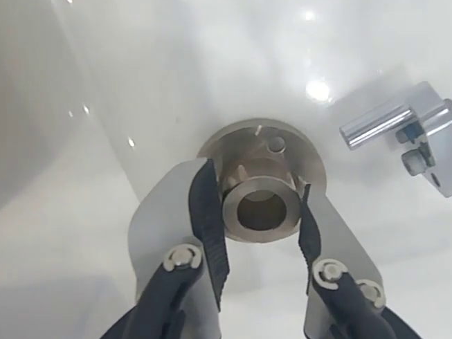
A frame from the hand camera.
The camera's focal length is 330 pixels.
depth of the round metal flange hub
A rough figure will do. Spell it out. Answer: thirteen centimetres
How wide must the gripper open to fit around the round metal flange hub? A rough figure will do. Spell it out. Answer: four centimetres
